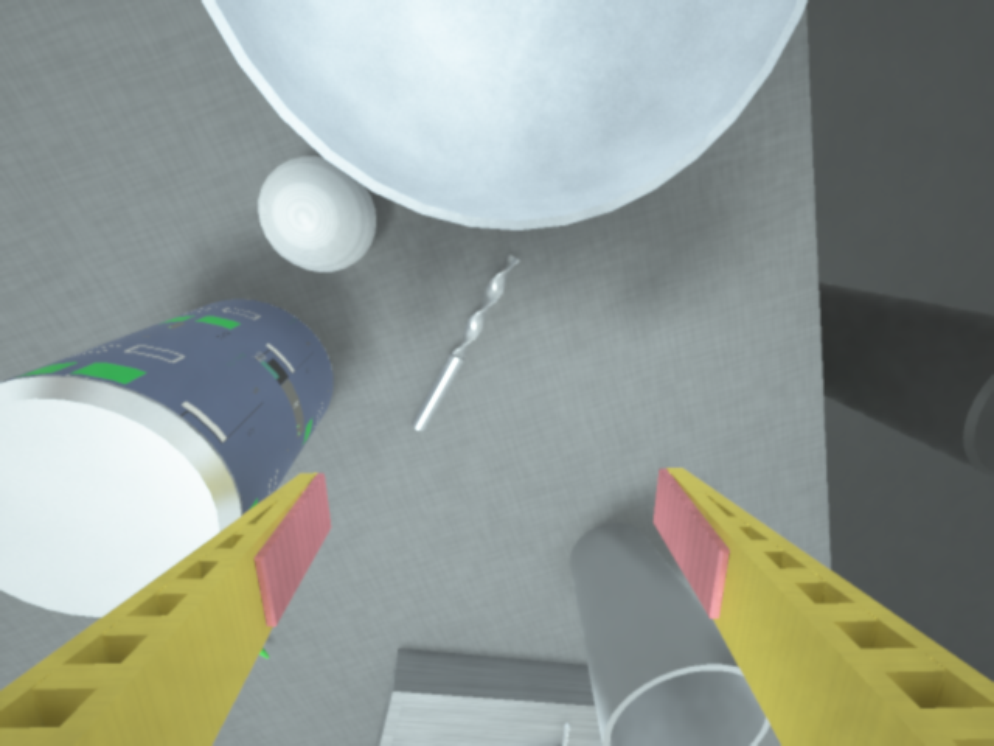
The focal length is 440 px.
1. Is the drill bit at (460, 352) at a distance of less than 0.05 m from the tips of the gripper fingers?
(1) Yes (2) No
2
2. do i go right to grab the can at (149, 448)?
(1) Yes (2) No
2
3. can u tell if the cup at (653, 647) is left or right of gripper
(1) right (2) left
1
